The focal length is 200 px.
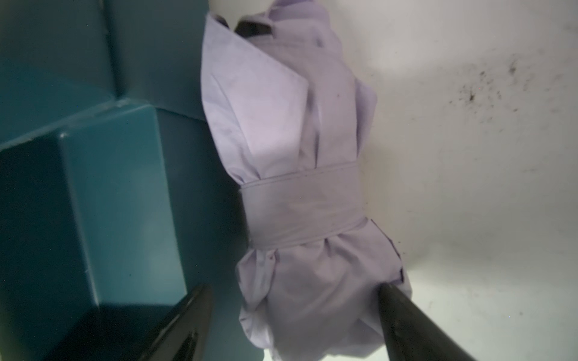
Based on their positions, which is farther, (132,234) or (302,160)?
(132,234)

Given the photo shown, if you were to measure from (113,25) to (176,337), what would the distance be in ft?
0.36

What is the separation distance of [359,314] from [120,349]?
237 mm

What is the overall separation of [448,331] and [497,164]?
9.5 centimetres

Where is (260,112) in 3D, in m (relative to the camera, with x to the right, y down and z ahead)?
(-0.012, -0.025, 0.081)

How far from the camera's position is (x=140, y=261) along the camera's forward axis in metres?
0.18

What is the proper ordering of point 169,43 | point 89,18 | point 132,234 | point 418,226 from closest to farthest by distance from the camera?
point 89,18
point 169,43
point 418,226
point 132,234

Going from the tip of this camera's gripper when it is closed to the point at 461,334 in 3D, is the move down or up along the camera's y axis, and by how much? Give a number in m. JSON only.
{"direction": "down", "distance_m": 0.035}

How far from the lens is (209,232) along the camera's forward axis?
112 mm

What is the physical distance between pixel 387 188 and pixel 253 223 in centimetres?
8.4

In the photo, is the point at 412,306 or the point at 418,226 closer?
the point at 412,306

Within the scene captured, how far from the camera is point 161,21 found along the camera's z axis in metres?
0.10

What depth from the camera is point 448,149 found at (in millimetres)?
116

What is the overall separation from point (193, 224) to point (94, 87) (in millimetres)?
63

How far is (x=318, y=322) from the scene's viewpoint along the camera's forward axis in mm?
87

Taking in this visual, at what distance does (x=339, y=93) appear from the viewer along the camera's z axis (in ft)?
0.30

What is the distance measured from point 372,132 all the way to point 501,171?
7.0cm

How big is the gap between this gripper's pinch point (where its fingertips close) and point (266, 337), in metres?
0.02

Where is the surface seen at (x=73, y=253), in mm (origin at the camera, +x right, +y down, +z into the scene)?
(-205, 65, 191)

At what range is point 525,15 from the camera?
0.10 metres

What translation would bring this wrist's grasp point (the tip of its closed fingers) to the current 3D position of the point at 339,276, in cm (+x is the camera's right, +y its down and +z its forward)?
(2.1, -1.1, -0.5)

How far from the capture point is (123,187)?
182 mm

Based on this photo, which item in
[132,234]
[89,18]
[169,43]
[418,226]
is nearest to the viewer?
[89,18]

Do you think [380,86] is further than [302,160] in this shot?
Yes

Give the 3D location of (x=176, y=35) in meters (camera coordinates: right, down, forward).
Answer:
(-0.058, -0.068, 0.103)

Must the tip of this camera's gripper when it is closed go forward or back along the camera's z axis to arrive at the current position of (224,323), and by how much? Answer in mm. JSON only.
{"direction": "forward", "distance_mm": 19}

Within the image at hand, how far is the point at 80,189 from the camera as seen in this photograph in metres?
0.20
